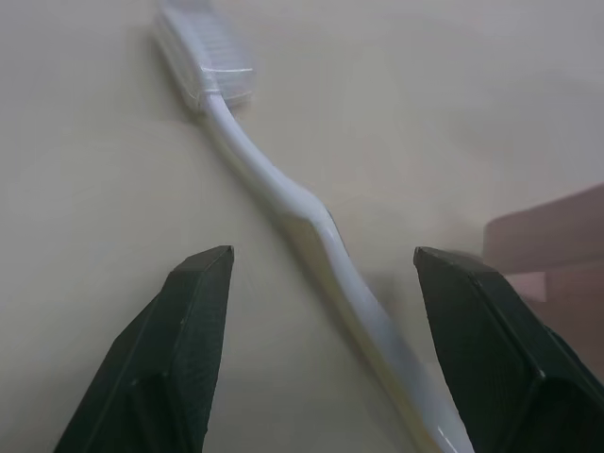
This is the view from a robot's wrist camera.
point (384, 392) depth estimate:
0.095 m
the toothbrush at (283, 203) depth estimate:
0.107 m
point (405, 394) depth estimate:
0.090 m
